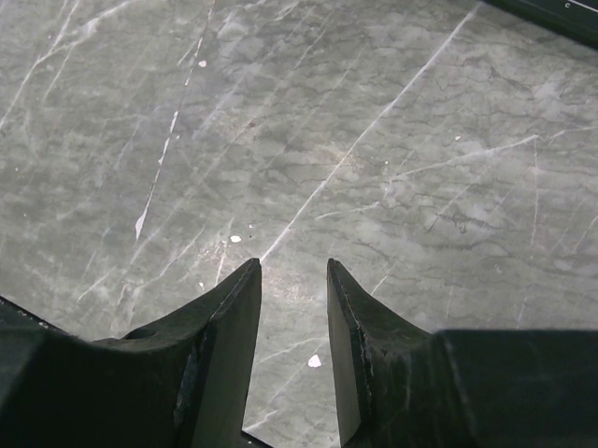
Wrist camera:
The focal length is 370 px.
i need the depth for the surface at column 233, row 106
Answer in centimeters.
Roughly 28.3 centimeters.
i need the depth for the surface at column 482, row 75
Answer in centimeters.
Roughly 23.7 centimeters.
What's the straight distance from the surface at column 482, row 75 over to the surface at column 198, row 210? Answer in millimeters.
Roughly 223 millimeters.
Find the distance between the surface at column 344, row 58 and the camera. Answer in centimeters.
Roughly 26.2 centimeters.
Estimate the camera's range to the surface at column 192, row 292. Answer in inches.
Roughly 11.3 inches.
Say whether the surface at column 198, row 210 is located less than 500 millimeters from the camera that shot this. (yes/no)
Yes.
